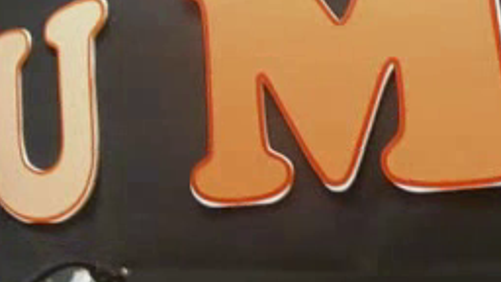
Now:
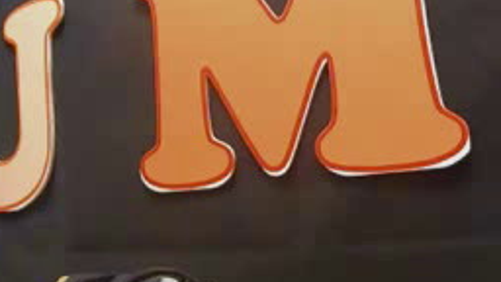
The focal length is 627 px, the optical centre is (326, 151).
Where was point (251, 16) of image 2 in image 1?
[310, 18]
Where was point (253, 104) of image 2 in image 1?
[313, 113]
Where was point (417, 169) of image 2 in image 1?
[493, 184]
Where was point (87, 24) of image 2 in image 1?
[132, 27]
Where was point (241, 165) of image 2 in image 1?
[300, 178]
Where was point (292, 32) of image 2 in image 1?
[355, 35]
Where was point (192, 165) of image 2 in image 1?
[247, 178]
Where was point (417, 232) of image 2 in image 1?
[492, 252]
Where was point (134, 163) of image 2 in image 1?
[184, 175]
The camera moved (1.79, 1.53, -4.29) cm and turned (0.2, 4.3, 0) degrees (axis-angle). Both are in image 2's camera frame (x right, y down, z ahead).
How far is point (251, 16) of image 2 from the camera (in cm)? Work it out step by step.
Match in image 1: (310, 18)
Lens distortion: too large to triangulate
Depth ≈ 61.9 cm
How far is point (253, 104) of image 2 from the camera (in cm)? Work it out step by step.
Match in image 1: (313, 113)
Lens distortion: too large to triangulate
Depth ≈ 61.4 cm
